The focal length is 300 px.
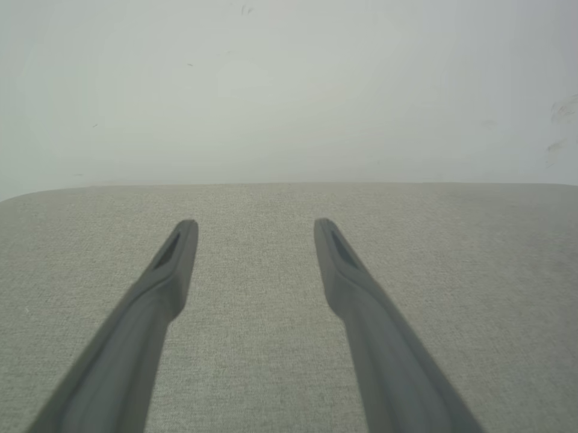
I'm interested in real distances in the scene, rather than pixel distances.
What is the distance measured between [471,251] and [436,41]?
44.7 centimetres

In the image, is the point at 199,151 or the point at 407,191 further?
the point at 199,151

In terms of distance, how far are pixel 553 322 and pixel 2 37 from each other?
0.891m

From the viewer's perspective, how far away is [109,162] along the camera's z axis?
0.630 metres

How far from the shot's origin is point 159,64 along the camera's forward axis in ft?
1.744

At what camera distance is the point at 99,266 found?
285mm

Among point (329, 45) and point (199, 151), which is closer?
point (329, 45)

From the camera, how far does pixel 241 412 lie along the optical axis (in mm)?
192

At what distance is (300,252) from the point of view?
0.323 m

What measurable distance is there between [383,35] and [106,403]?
66.2 cm

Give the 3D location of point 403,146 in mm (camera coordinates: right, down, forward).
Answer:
(258, -161, 685)

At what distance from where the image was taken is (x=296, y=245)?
13.05 inches

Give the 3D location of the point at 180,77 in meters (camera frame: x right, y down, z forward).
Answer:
(-0.211, -0.272, 0.549)

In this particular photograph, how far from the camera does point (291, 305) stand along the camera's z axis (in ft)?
0.861

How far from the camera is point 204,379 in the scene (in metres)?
0.205

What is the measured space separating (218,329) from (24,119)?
0.657 m

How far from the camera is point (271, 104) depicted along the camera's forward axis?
59.8 centimetres

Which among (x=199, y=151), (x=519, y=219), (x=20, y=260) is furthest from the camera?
(x=199, y=151)

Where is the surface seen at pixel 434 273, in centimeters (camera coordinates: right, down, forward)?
(14.5, 5.7, 30.8)

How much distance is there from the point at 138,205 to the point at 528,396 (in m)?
0.445

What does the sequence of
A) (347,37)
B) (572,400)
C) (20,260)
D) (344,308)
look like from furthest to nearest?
1. (347,37)
2. (20,260)
3. (572,400)
4. (344,308)

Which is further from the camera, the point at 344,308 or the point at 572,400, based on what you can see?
the point at 572,400

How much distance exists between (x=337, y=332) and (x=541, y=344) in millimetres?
168
